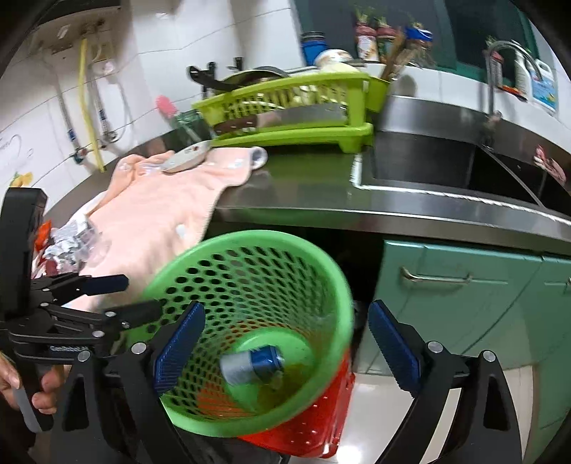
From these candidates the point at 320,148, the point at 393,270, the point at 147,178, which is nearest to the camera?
the point at 393,270

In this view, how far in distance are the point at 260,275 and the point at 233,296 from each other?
6.9cm

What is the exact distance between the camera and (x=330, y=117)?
37.7 cm

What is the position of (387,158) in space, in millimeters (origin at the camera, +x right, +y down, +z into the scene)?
(209, -172, 390)

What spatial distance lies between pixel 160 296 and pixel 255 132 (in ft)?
1.266

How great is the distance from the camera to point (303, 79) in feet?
1.087

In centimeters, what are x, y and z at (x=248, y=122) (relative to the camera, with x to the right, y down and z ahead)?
(-7.7, -25.9, 41.7)

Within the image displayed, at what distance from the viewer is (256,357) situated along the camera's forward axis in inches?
13.60

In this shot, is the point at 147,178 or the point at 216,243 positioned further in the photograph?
the point at 147,178

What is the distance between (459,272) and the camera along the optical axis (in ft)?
0.872

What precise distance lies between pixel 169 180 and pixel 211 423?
52.7 centimetres

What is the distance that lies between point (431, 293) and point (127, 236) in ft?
1.789

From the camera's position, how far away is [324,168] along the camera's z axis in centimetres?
38.8

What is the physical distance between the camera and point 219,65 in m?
0.599

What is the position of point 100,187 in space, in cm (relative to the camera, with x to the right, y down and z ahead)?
(-64.1, -19.1, 54.7)

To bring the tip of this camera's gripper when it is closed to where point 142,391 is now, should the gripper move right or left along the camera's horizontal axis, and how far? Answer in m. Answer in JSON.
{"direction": "left", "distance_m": 0.045}

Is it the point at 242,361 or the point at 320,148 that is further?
the point at 320,148

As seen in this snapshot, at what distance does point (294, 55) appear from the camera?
53.0 cm

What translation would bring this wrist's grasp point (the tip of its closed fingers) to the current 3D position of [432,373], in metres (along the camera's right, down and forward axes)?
(0.049, 0.008, -0.077)

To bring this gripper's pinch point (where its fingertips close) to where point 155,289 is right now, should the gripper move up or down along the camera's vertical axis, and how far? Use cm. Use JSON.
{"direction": "down", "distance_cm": 3.0}

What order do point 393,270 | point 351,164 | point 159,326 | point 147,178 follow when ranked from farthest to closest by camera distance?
1. point 147,178
2. point 351,164
3. point 393,270
4. point 159,326

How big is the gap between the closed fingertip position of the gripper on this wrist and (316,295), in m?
0.177

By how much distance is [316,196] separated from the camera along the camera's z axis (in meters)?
0.314

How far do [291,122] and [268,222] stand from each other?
23.5 centimetres

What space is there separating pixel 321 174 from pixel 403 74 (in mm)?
509

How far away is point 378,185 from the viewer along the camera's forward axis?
0.306 meters

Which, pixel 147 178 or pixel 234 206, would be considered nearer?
pixel 234 206
